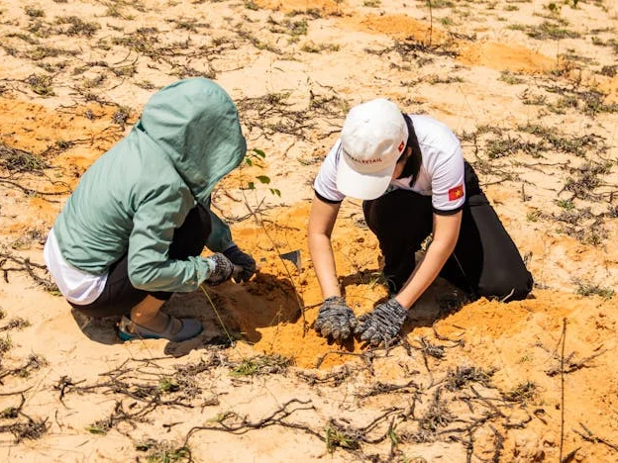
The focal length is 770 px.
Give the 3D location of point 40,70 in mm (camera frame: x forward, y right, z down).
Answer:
(5482, -1927, -1154)

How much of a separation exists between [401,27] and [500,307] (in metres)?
3.99

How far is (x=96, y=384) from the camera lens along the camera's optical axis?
279 centimetres

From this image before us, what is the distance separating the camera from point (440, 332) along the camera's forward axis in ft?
10.4

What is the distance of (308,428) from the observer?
259 centimetres

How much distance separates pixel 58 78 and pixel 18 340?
9.55ft

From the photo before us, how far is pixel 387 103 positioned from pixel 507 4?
555 centimetres

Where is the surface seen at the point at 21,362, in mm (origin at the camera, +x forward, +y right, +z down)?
(2889, -1087, 496)

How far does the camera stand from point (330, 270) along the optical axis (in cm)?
314

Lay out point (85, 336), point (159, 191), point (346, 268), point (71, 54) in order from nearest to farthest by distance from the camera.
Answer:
1. point (159, 191)
2. point (85, 336)
3. point (346, 268)
4. point (71, 54)

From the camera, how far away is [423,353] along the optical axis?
300 centimetres

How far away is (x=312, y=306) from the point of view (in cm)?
344

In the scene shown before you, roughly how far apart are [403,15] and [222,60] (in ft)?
6.39

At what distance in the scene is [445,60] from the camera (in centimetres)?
612

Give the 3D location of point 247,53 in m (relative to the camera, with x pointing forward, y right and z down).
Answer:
(5.99, -0.48, -1.39)

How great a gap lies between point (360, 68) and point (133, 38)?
1854mm

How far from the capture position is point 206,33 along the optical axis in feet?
20.9

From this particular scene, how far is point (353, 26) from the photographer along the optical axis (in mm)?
6690

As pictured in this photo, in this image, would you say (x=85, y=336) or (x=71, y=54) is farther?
(x=71, y=54)

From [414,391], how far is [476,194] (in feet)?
3.50

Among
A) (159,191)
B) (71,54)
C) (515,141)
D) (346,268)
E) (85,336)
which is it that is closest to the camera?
(159,191)

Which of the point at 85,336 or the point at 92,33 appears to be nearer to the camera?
the point at 85,336

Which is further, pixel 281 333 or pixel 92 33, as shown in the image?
pixel 92 33
